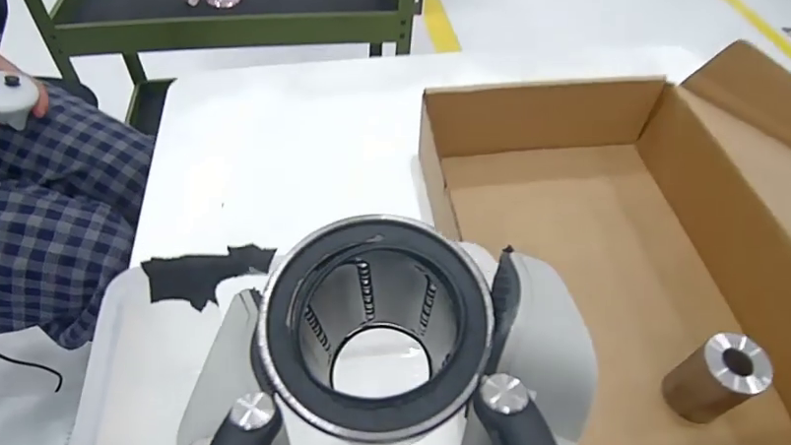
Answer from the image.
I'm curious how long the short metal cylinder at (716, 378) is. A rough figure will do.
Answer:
Somewhere around 6 centimeters.
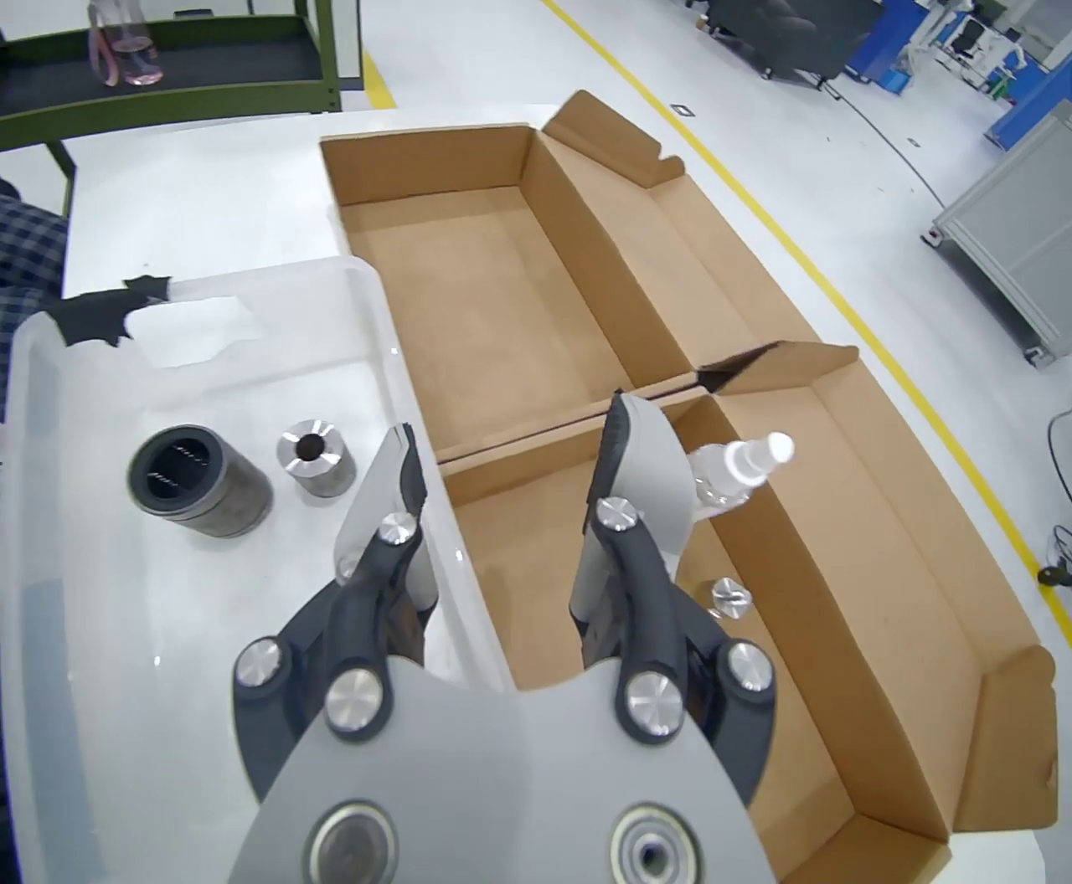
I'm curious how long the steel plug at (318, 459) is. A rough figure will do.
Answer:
Somewhere around 6 centimeters.
